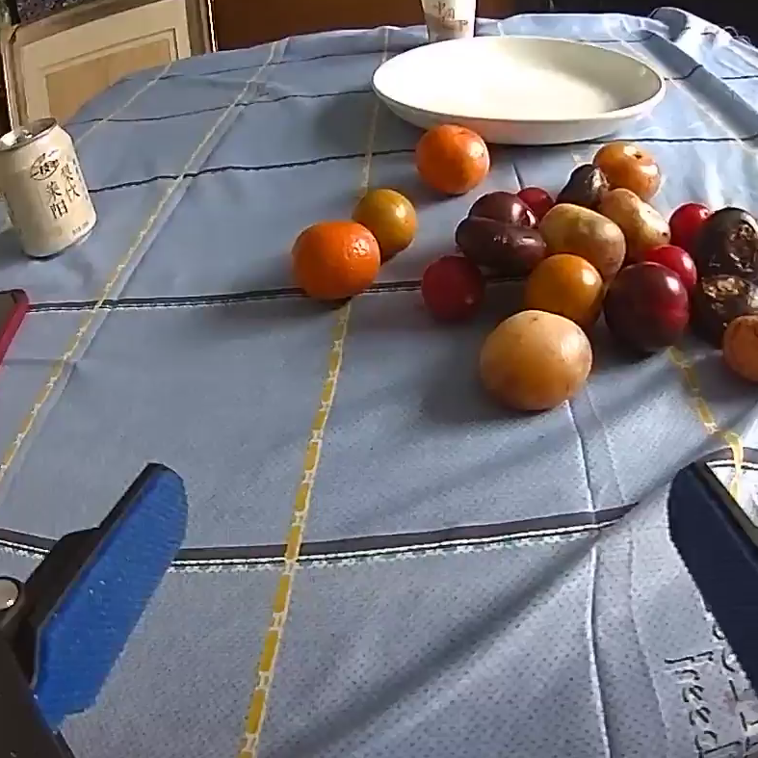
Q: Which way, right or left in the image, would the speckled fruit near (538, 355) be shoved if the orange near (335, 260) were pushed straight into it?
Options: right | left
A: right
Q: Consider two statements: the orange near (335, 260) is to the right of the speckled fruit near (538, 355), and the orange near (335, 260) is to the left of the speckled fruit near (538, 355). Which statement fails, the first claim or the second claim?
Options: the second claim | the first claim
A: the first claim
